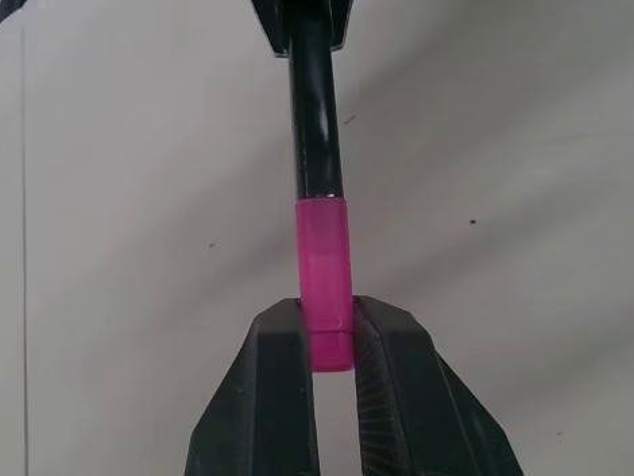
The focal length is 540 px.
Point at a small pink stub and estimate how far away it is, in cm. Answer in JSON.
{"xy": [321, 217], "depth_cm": 10.2}
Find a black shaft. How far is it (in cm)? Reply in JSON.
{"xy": [312, 88], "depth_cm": 10.9}
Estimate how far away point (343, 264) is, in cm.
10.0
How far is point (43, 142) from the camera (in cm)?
38.1
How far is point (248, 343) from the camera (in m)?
0.08
